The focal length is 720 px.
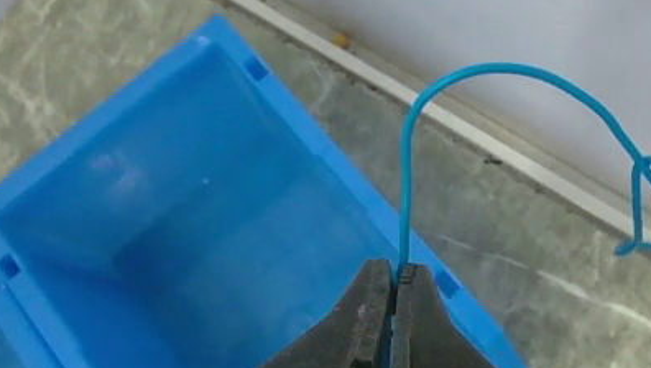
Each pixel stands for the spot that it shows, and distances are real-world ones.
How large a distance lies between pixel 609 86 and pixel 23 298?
11.30 inches

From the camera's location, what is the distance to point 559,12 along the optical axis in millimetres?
307

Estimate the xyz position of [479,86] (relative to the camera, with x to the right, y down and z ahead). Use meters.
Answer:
(0.096, -0.061, 0.435)

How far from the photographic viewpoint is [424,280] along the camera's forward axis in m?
0.13

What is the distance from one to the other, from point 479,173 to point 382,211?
13.4 cm

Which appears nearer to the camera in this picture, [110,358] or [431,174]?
[110,358]

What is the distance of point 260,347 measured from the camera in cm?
41.8

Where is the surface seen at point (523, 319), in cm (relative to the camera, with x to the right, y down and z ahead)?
(11.4, 7.8, 39.8)

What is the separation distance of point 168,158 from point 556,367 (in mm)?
245

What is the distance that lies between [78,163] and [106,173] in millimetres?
23

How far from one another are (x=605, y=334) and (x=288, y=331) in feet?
0.60

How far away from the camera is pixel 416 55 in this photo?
454 mm

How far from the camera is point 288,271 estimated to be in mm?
428

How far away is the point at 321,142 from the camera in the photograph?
12.88 inches

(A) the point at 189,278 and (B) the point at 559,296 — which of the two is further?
(A) the point at 189,278

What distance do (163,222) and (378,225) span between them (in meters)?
0.18

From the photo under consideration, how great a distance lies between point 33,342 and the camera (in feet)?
1.07

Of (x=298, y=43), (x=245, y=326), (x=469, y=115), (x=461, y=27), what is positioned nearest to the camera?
(x=461, y=27)

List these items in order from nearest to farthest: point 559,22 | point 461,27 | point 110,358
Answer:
point 559,22 < point 110,358 < point 461,27

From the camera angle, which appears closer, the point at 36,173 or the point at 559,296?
the point at 36,173

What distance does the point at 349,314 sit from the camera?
110 millimetres

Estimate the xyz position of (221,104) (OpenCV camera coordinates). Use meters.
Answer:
(-0.054, -0.043, 0.395)

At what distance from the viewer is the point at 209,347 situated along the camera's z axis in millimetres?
423
